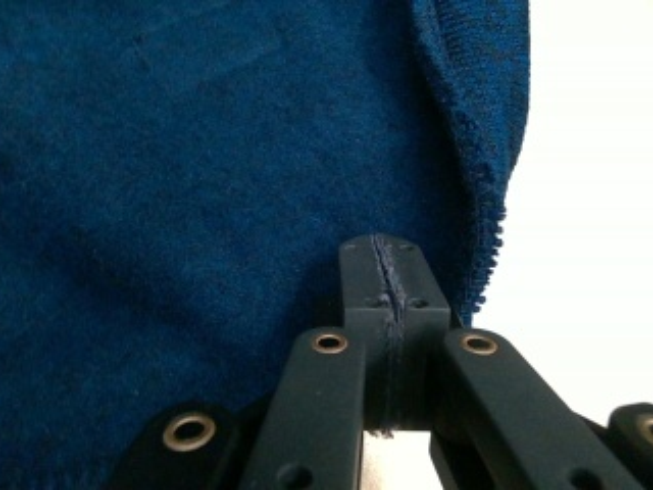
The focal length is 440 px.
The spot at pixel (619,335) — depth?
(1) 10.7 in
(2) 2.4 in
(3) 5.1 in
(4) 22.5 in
3
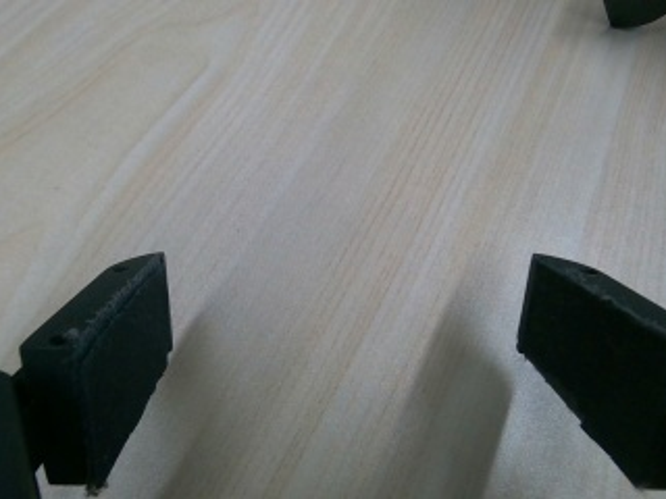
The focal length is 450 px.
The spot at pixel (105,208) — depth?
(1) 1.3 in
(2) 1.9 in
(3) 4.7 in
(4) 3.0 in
3
